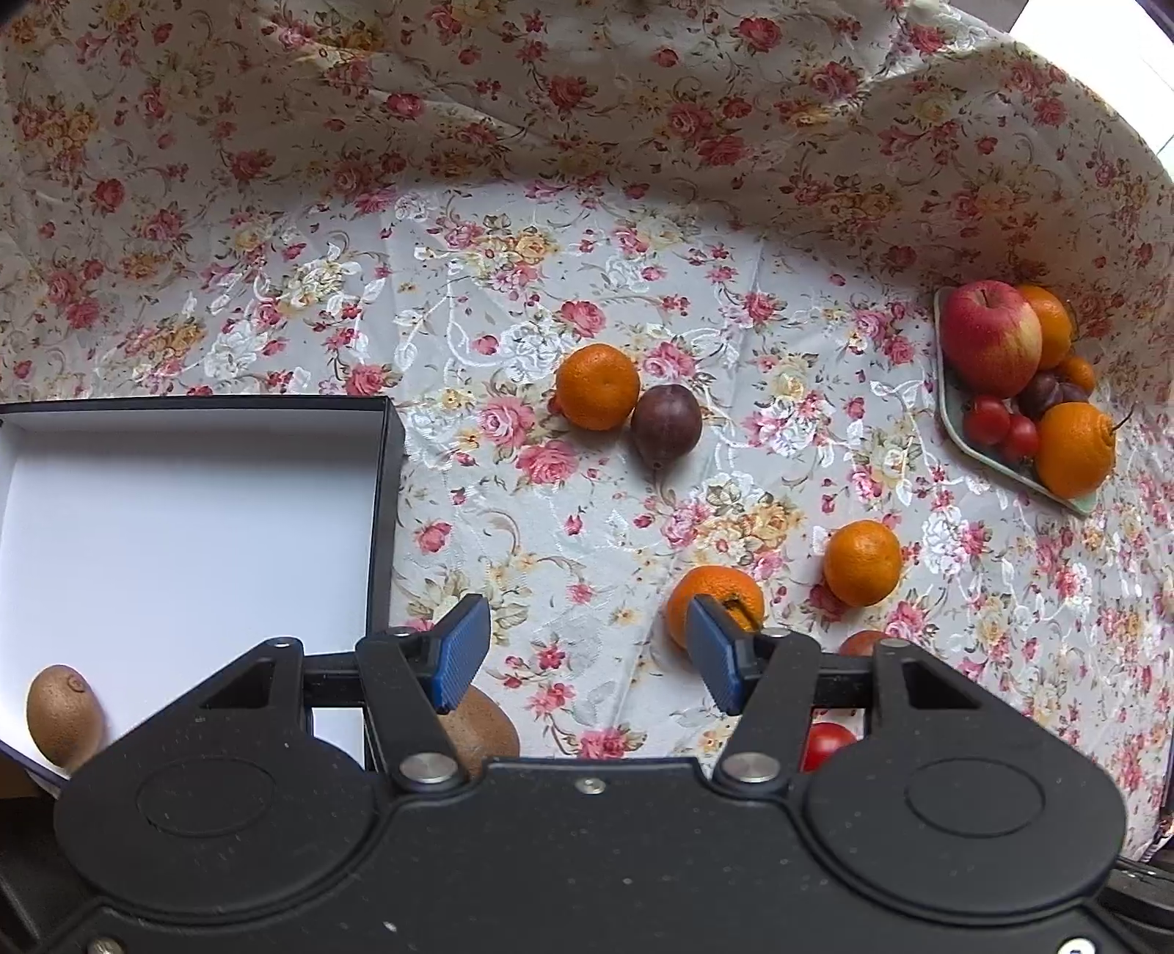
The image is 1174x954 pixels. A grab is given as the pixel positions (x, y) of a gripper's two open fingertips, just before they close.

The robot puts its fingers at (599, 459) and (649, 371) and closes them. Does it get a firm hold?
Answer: Yes

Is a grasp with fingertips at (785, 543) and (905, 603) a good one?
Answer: Yes

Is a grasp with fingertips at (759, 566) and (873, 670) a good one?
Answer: No

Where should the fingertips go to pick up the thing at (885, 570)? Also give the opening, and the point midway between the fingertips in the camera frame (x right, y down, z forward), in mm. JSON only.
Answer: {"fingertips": [[831, 509], [868, 627]], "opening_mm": 63, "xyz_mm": [129, 45, 251]}

